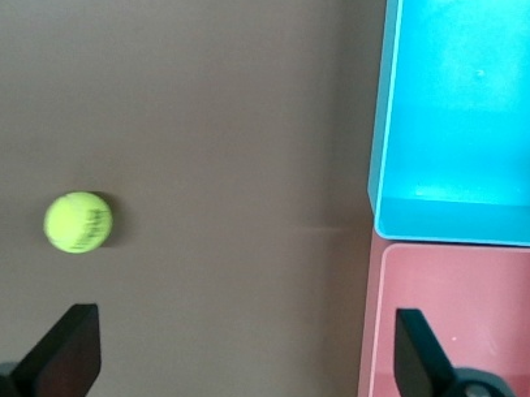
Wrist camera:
left/right distance from the fingertips to the tennis ball
(in metres) Answer in JSON. Count left as positive.
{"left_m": 0.207}
